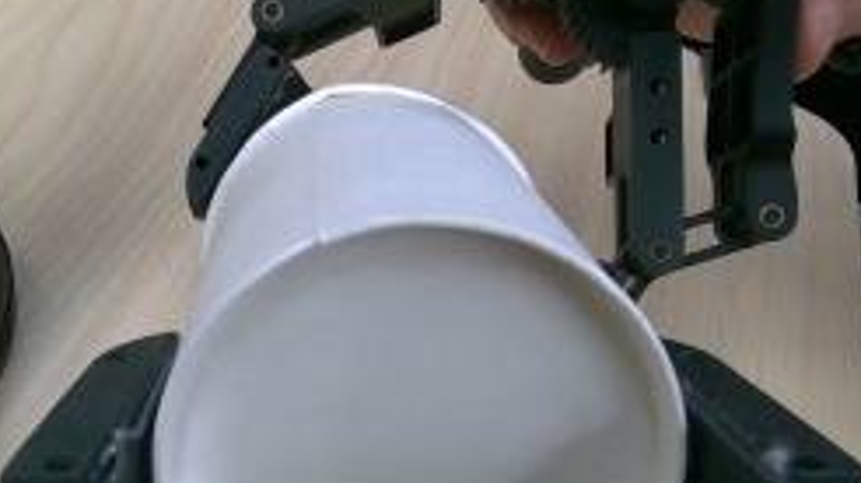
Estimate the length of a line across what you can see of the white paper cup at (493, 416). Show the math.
Physical span ~ 5.2 cm
Endpoints: (185, 337), (680, 465)
Span in the image = sqrt((680 - 185)**2 + (465 - 337)**2) = 511 px
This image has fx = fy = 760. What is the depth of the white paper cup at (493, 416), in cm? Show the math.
Depth = focal length * physical span / span in the image = 760 * 5.2 / 511 = 7.7 cm
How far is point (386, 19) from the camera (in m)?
0.173
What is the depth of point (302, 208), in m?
0.081
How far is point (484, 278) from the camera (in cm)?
7.3
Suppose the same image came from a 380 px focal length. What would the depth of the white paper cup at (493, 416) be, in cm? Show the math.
Depth = focal length * physical span / span in the image = 380 * 5.2 / 511 = 3.9 cm
